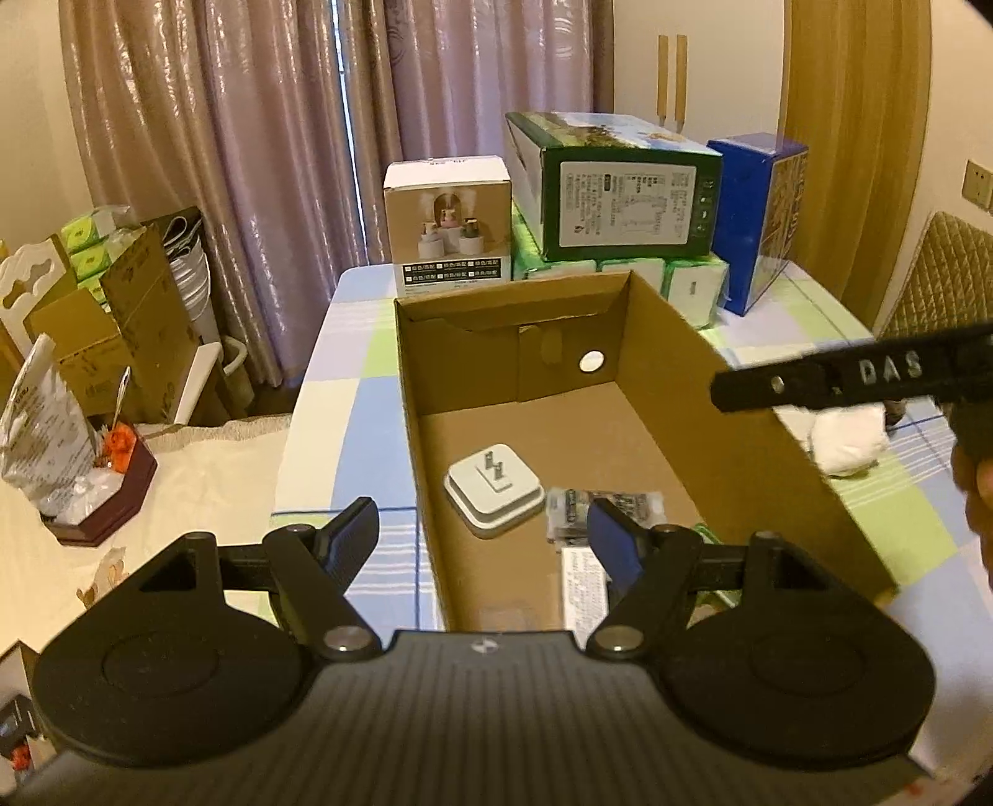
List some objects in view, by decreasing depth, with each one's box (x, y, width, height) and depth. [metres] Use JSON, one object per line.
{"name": "brown cardboard carton", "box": [30, 228, 169, 195], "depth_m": 0.874}
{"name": "dark red tray", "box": [43, 436, 114, 111], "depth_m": 0.647}
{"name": "white brown product box", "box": [384, 156, 128, 140], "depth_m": 0.462}
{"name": "open cardboard box", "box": [395, 273, 499, 358], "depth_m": 0.460}
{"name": "blue box", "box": [708, 133, 100, 182], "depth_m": 0.447}
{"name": "green tissue pack", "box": [505, 112, 217, 150], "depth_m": 0.421}
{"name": "crumpled white tissue", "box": [810, 404, 79, 73], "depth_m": 0.345}
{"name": "white plug adapter", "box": [443, 443, 102, 95], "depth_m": 0.337}
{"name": "small plastic packet", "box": [546, 487, 121, 59], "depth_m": 0.328}

